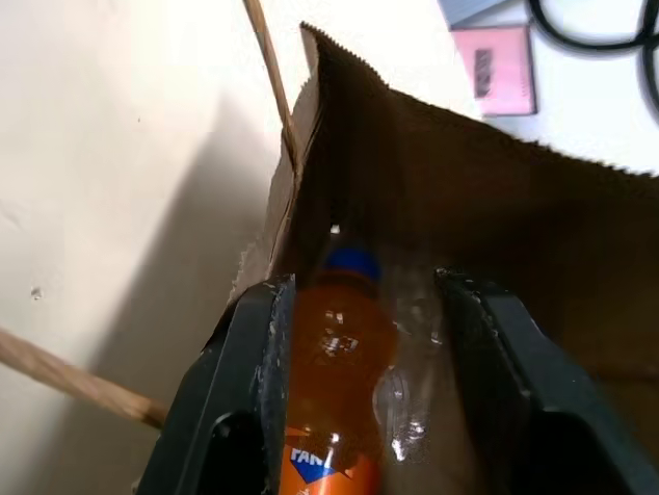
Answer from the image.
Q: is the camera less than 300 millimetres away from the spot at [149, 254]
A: Yes.
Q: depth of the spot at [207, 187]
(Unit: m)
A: Depth: 0.173 metres.
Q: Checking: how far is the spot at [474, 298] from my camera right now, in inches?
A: Somewhere near 3.1 inches.
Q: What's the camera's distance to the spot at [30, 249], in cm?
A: 11.4 centimetres from the camera.
